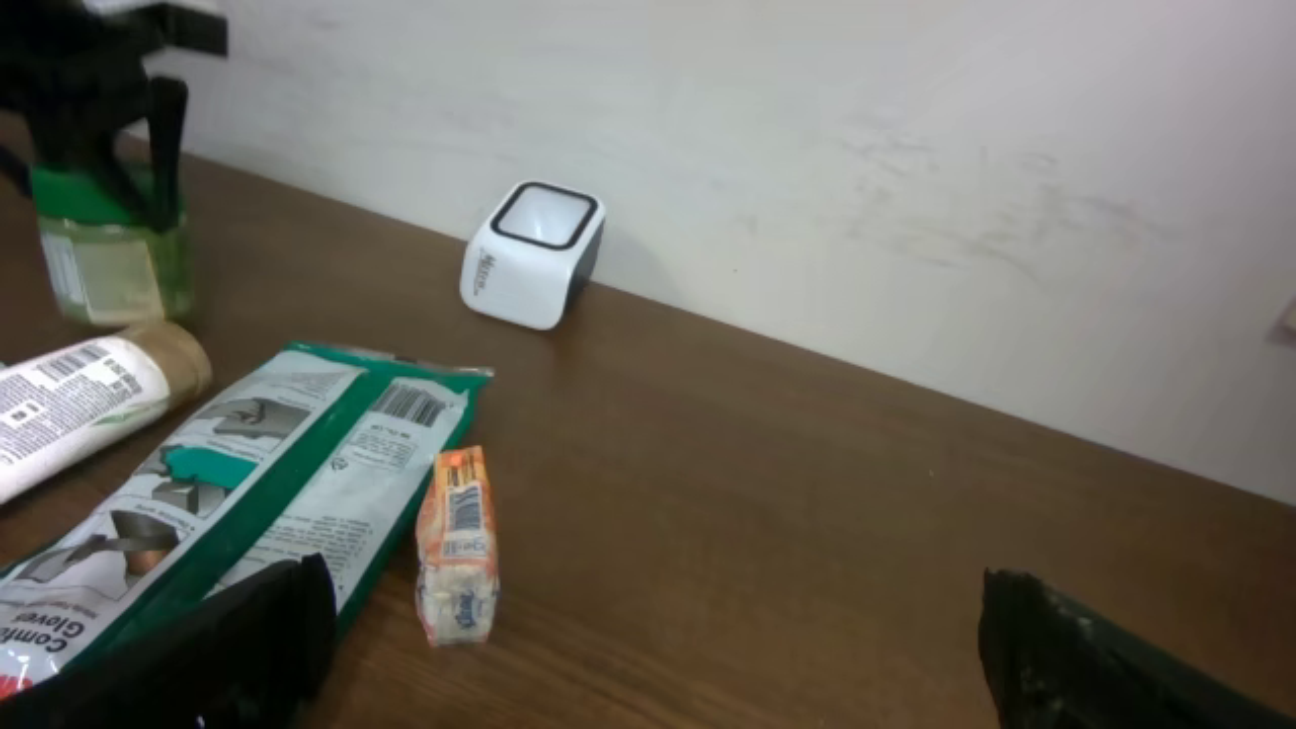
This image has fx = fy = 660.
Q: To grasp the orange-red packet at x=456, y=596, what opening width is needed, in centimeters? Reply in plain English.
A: The orange-red packet at x=456, y=596 has a width of 3.1 centimeters.
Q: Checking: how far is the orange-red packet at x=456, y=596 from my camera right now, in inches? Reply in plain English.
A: The estimated depth of the orange-red packet at x=456, y=596 from the camera is 10.3 inches.
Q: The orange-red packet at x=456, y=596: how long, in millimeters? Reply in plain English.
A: The longest side of the orange-red packet at x=456, y=596 is approximately 83 millimeters.
